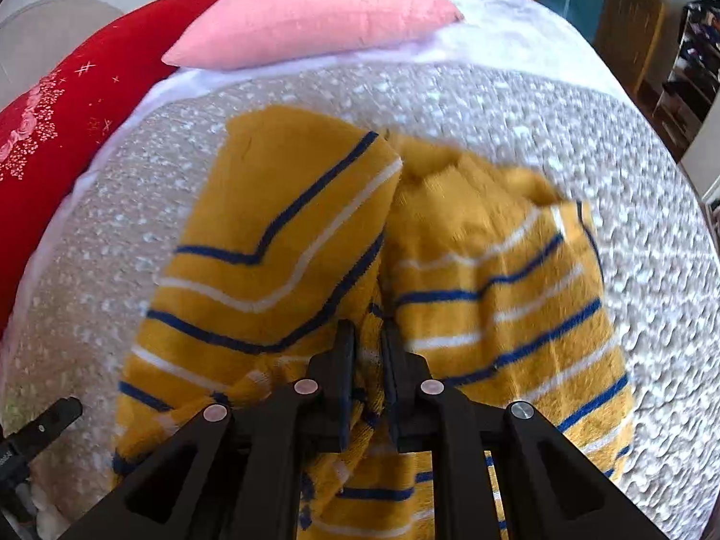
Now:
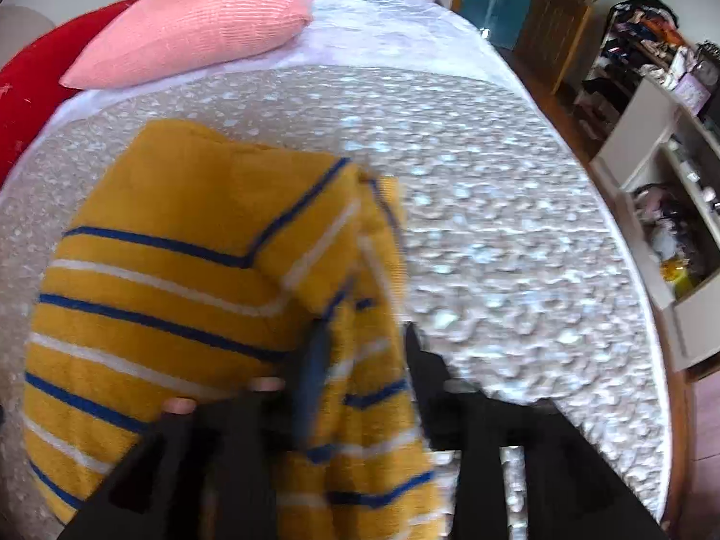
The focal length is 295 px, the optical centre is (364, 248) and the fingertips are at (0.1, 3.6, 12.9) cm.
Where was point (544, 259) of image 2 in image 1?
[676, 281]
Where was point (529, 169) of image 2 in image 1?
[662, 194]
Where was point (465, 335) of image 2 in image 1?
[633, 344]
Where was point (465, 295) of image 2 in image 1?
[633, 311]
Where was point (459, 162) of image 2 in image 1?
[615, 186]
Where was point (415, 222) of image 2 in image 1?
[600, 243]
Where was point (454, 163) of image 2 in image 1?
[612, 186]
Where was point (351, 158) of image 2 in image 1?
[540, 175]
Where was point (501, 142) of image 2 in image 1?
[640, 165]
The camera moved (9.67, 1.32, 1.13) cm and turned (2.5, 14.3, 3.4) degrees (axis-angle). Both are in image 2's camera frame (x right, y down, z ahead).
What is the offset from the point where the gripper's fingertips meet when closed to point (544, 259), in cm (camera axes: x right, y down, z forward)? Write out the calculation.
Match in image 1: (676, 281)
Lens distortion: too large to triangulate
Depth ≈ 19.6 cm
Right of the camera ≈ 13.8 cm
Down from the camera ≈ 0.8 cm
From the fingertips = (right, down, depth) - fingertips = (13.8, 0.8, 19.6) - (0.1, 3.6, 12.9) = (13.7, -2.8, 6.7) cm
Between the fingers? no
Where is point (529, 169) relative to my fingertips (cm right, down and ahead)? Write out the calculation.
Match in image 1: (662, 194)
Lens distortion: too large to triangulate
Depth ≈ 25.7 cm
Right of the camera ≈ 16.7 cm
Down from the camera ≈ -8.1 cm
From the fingertips = (right, down, depth) - fingertips = (16.7, -8.1, 25.7) - (0.1, 3.6, 12.9) = (16.6, -11.7, 12.8) cm
Between the fingers? no
